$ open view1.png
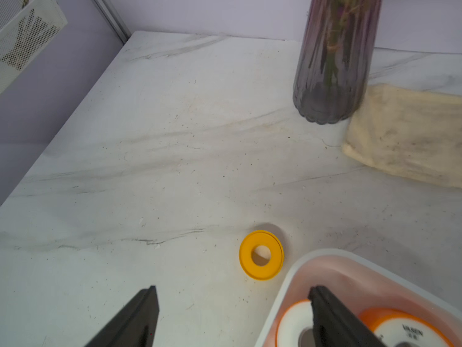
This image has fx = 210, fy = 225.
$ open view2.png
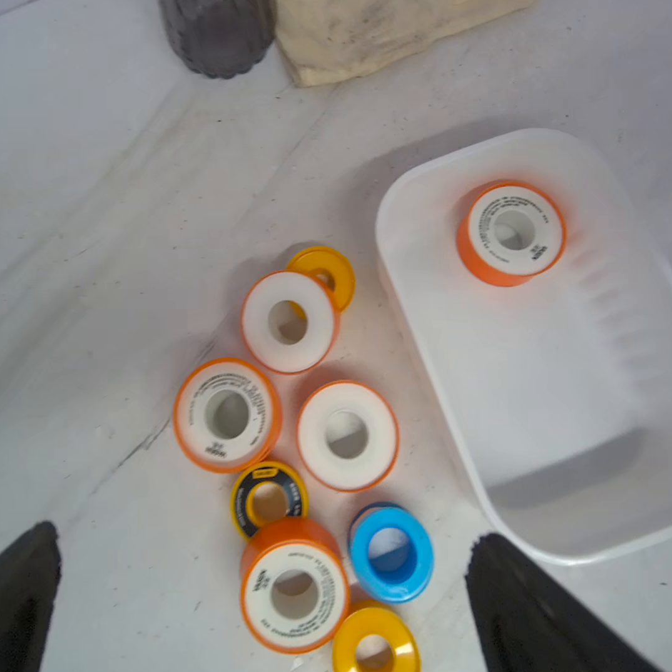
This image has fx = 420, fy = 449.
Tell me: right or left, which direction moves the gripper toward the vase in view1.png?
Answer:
right
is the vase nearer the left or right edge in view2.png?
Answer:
left
